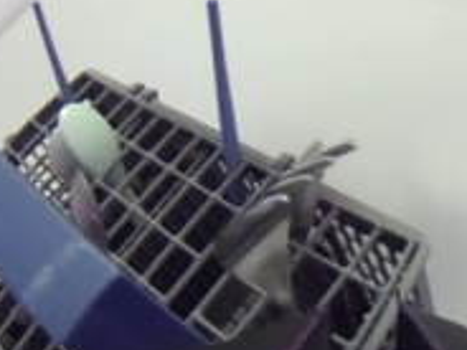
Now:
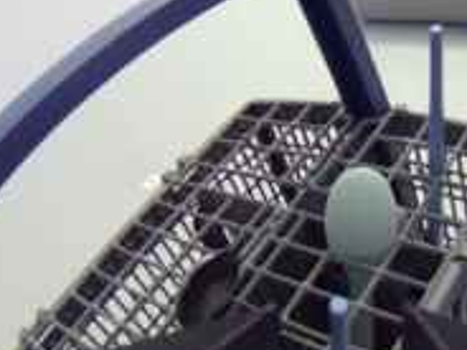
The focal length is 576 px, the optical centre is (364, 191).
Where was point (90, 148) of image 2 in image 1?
[22, 74]
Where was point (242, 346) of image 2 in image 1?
on the gripper
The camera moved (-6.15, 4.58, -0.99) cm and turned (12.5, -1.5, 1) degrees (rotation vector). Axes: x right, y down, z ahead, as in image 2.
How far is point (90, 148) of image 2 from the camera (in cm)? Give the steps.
Same point in image 1: (22, 74)
Lens distortion: too large to triangulate
Depth ≈ 56.2 cm
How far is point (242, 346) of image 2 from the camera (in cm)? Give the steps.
Same point in image 1: it moves with the camera, so can't triangulate
Depth ≈ 9.0 cm
